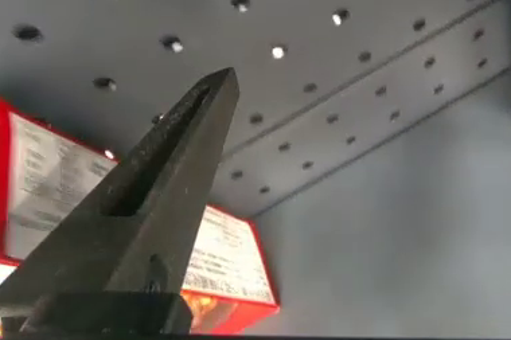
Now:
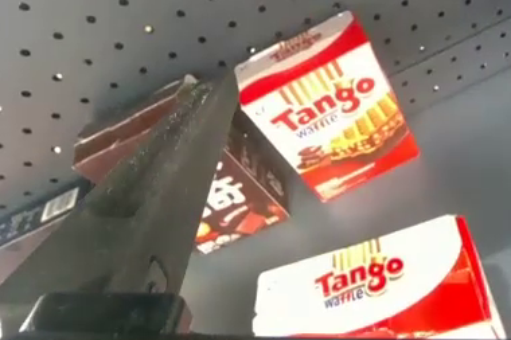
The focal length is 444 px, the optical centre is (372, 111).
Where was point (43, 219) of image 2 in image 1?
out of view
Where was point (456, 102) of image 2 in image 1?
[347, 185]
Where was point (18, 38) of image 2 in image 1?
out of view
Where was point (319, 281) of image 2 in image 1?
out of view
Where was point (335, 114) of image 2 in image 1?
out of view
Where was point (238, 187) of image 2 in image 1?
out of view
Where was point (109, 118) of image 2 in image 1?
out of view
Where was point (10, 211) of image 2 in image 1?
out of view
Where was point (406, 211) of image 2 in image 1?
out of view
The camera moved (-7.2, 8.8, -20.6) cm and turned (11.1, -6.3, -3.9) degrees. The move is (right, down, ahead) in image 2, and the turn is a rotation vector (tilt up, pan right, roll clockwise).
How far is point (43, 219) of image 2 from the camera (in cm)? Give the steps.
Same point in image 1: out of view, so can't triangulate
Estimated depth ≈ 34.3 cm
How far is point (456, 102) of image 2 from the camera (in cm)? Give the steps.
Same point in image 1: (347, 185)
Lens distortion: small
Corrected for the turn = (347, 185) rotated by (-11.1, 6.3, 3.9) degrees = (388, 277)
Parallax in y = 277 - 102 = 175 px
Pixels from centre = 277 - 111 = 166 px
Depth = (focal length × move down - pixels from centre × move ahead) / parallax = (444 × 8.8 - 166 × (-20.6)) / 175 = (3907.2 - (-3419.6)) / 175 = 7326.8 / 175 = 41.9 cm
